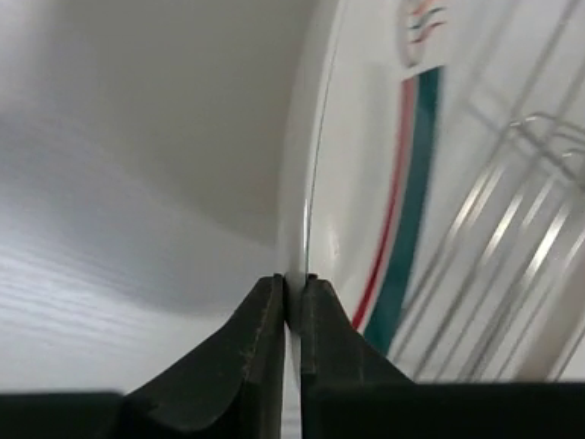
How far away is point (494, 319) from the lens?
1.481 feet

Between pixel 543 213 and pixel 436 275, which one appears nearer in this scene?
pixel 436 275

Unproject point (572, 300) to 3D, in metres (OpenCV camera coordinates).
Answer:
(0.122, 0.035, 0.254)

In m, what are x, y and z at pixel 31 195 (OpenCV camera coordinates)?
(-0.086, -0.008, 0.201)

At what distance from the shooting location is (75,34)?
0.188 metres

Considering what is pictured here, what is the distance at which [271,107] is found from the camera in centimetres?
24.4

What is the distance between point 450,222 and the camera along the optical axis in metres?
0.359

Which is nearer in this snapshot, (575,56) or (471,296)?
(575,56)

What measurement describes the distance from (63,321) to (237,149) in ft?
0.306

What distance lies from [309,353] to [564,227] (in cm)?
42.6

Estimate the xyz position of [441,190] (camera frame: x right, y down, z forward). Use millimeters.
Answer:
(86, -17, 340)

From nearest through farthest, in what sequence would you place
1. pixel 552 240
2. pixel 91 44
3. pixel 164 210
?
pixel 91 44 < pixel 164 210 < pixel 552 240

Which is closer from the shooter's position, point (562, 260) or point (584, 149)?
point (584, 149)

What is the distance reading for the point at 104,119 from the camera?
0.204 m

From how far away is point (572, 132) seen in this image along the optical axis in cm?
40.7

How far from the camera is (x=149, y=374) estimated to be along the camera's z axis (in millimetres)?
263

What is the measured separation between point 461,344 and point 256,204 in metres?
0.243

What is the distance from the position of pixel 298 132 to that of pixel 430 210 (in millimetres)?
208

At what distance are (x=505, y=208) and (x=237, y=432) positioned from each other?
1.231ft

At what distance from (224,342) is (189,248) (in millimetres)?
154

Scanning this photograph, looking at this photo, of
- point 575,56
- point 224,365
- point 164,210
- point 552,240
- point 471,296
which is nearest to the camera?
point 224,365

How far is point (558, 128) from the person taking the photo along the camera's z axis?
1.288ft

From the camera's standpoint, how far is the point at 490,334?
459 millimetres
